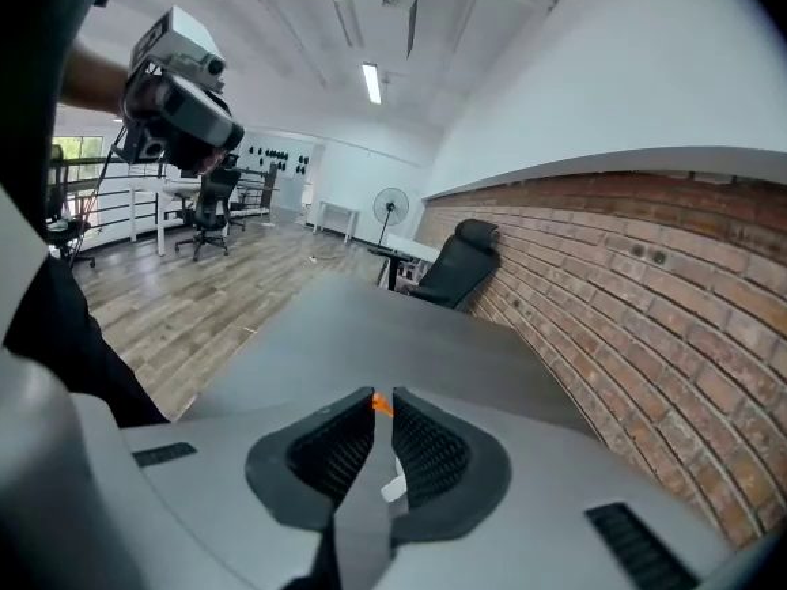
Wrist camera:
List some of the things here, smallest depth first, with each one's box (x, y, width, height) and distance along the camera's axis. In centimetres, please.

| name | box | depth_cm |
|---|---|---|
| black office chair | [371, 219, 129, 90] | 122.2 |
| black office chair | [174, 167, 67, 94] | 157.2 |
| white table | [385, 234, 55, 30] | 173.8 |
| standing fan | [374, 188, 35, 59] | 391.1 |

